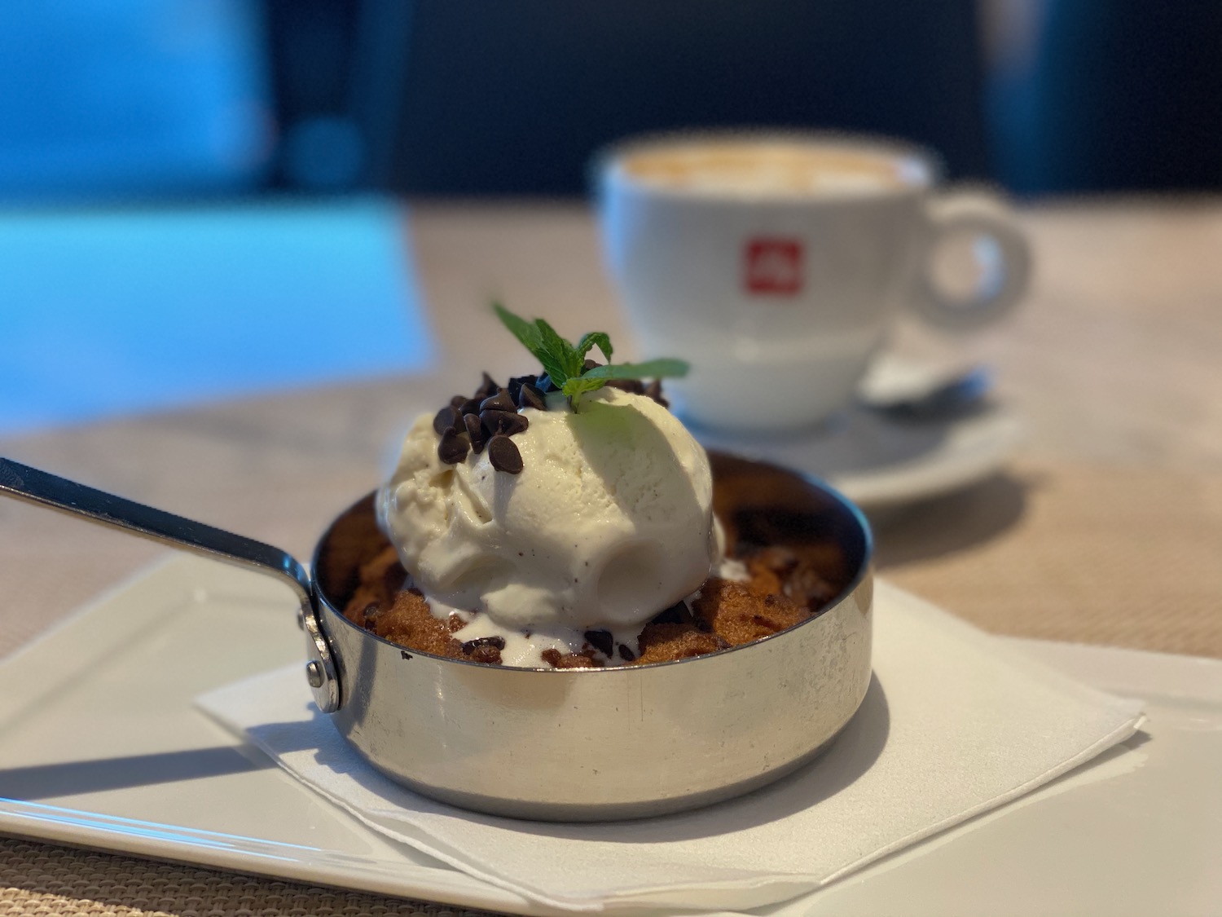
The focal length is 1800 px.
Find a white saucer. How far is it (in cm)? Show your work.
Pixel: (890, 444)
Endpoints: (706, 447), (1019, 442)
Span in the image = sqrt((1019 - 706)^2 + (447 - 442)^2) = 313 px
Physical span: about 8.7 cm
Depth = focal length * physical span / span in the image = 1800 * 8.7 / 313 = 50.0 cm
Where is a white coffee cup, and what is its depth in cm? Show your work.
Pixel: (789, 262)
Endpoints: (608, 266), (1026, 258)
Span in the image = sqrt((1026 - 608)^2 + (266 - 258)^2) = 418 px
Physical span: about 11.7 cm
Depth = focal length * physical span / span in the image = 1800 * 11.7 / 418 = 50.4 cm
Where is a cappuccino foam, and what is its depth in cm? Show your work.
Pixel: (769, 169)
Endpoints: (620, 164), (918, 171)
Span in the image = sqrt((918 - 620)^2 + (171 - 164)^2) = 298 px
Physical span: about 9.0 cm
Depth = focal length * physical span / span in the image = 1800 * 9.0 / 298 = 54.4 cm
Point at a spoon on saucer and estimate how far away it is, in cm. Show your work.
Pixel: (935, 398)
Endpoints: (862, 406), (991, 386)
Span in the image = sqrt((991 - 862)^2 + (406 - 386)^2) = 131 px
Physical span: about 3.8 cm
Depth = focal length * physical span / span in the image = 1800 * 3.8 / 131 = 52.2 cm
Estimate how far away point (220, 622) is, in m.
0.407
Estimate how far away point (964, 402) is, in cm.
52.2
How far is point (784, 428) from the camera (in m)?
0.518
